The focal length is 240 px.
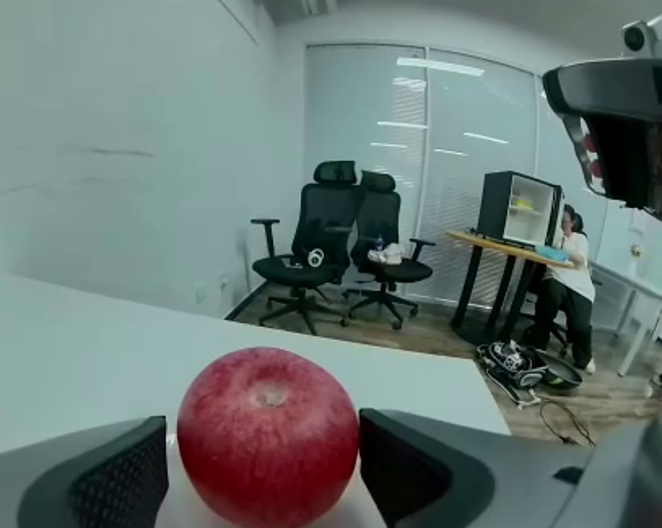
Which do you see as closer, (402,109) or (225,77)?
(225,77)

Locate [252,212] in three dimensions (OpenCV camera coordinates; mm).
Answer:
(-552, -393, 1733)

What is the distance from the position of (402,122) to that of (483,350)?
1.828 metres

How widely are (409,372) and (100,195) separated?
901 mm

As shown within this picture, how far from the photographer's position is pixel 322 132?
2079 mm

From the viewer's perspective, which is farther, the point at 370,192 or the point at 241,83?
the point at 370,192

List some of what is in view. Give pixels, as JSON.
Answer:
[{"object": "apple", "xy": [269, 437]}]

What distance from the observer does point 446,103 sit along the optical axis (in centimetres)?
195.3

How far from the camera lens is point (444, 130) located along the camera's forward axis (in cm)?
201.7

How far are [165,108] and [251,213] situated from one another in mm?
986

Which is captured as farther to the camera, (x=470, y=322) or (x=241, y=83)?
(x=470, y=322)

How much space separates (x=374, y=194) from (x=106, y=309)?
2042 millimetres

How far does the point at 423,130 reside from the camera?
2.030 meters

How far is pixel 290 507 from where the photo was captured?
58 mm

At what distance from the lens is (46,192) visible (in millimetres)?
364

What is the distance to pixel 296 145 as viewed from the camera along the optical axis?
83.26 inches

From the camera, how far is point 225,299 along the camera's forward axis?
4.821 ft

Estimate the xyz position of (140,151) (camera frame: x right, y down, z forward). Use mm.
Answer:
(-651, -441, 693)
